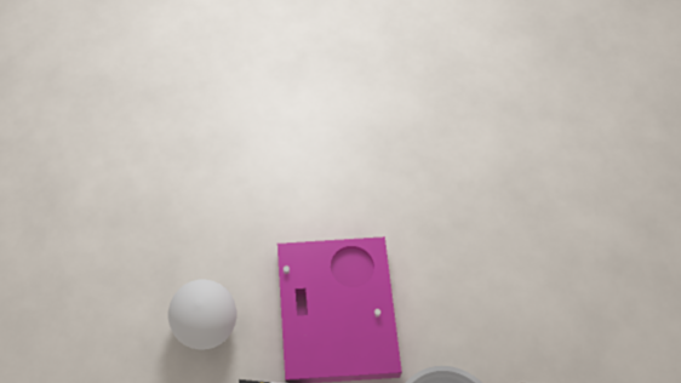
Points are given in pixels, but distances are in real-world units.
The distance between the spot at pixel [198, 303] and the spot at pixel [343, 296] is 14.6 centimeters.
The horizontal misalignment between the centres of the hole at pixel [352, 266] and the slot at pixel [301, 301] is 6.3 centimeters.
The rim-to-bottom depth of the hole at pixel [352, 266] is 0.7 centimeters.
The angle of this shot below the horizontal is 65 deg.
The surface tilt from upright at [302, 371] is 89 deg.
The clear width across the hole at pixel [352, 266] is 4.4 centimeters.
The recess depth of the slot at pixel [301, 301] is 1.8 centimeters.
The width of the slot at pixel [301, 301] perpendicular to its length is 1.1 centimeters.
